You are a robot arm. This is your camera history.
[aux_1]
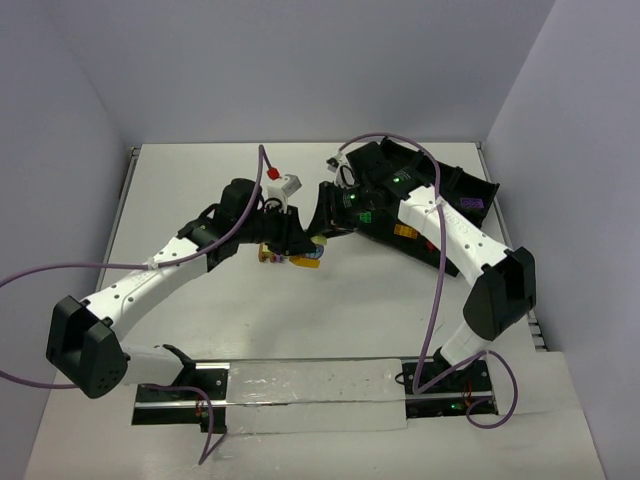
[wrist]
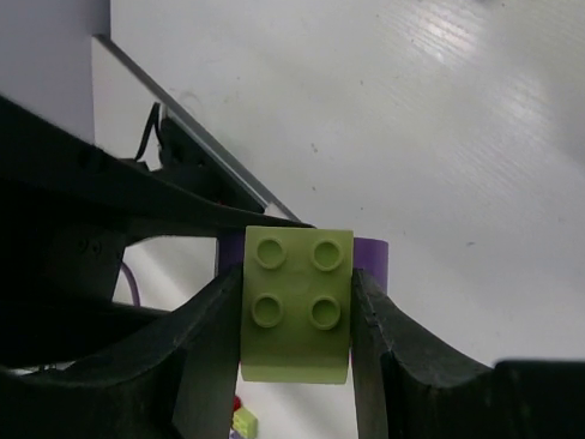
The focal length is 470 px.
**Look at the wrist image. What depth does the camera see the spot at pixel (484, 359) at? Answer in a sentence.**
I'd say 366mm.

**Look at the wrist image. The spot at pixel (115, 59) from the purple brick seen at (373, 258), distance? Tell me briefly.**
Close to 611mm.

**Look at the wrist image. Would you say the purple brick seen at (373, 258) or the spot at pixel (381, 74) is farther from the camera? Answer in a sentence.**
That's the spot at pixel (381, 74).

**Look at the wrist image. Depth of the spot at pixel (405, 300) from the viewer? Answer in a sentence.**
That's 409mm.

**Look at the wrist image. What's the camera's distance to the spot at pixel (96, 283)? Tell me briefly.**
Roughly 148mm.

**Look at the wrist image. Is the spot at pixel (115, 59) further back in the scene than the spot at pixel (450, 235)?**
Yep

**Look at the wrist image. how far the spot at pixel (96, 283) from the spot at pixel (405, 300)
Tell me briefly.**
Around 310mm.

